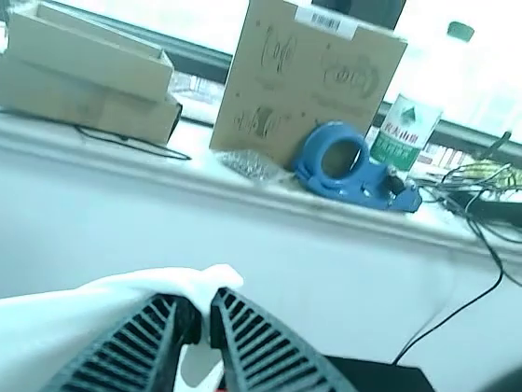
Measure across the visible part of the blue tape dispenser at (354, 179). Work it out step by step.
Physical size ≈ 14.4 cm
Edges: (307, 137), (387, 209)
Apparent size = √((387 − 307)² + (209 − 137)²) = 108 px
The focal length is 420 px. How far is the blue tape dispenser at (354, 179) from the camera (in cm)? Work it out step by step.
Distance = focal length × physical size / apparent size = 420 × 14.4 / 108 = 56.0 cm
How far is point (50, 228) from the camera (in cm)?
53.2
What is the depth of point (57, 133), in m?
0.48
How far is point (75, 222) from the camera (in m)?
0.53
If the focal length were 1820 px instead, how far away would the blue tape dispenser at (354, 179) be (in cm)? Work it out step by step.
Distance = focal length × physical size / apparent size = 1820 × 14.4 / 108 = 242.7 cm
